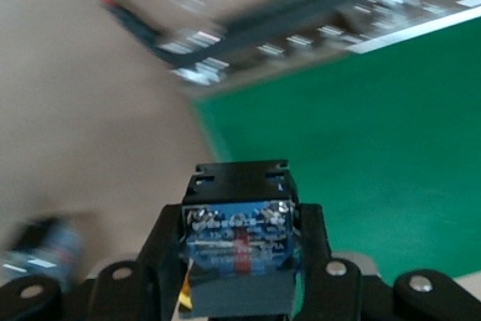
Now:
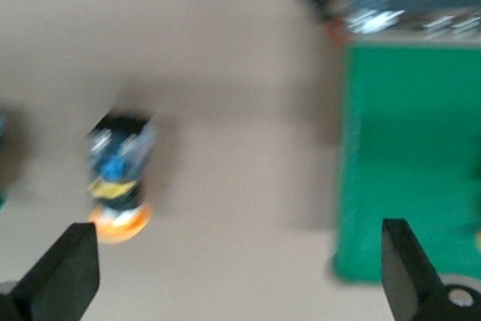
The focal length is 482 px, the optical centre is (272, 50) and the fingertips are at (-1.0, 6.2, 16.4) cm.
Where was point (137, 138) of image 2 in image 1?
[53, 242]
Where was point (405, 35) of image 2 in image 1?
[247, 73]
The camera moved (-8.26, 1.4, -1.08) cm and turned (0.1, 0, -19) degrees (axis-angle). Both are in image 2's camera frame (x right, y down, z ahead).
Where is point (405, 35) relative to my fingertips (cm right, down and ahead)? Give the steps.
In image 1: (247, 73)
Lens distortion: small
With the camera's turn undone = (247, 73) rotated by (-0.1, 0, 19) degrees = (241, 64)
Disparity in x = 241 - 405 = -164 px
Pixels from centre = 241 - 272 = -31 px
Depth = (focal length * move right - pixels from centre * move ahead) / disparity = (482 * (-8.26) - (-31) * (-1.08)) / (-164) = (-3981.32 - 33.48) / (-164) = -4014.8 / (-164) = 24.5 cm
Right of the camera = (x - centre x) * depth / focal length = (405 - 272) * 24.5 / 482 = 6.8 cm
Down from the camera = (y - centre y) * depth / focal length = (35 - 50) * 24.5 / 482 = -0.8 cm
Offset = (right, down, depth) - fingertips = (6.8, -0.8, 24.5) - (-1.0, 6.2, 16.4) = (7.8, -7.0, 8.1) cm
Would the fingertips close on that exact spot? no
